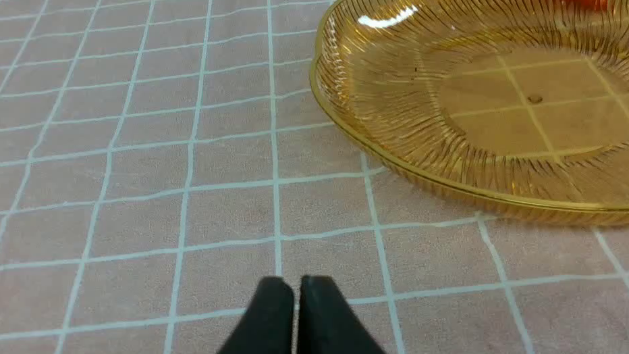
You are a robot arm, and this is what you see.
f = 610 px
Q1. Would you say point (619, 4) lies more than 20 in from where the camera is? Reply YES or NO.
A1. NO

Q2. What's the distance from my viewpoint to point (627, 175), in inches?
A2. Roughly 11.9 in.

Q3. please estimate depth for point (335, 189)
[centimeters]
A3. About 31.4 cm.

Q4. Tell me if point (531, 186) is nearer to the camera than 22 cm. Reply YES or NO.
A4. NO

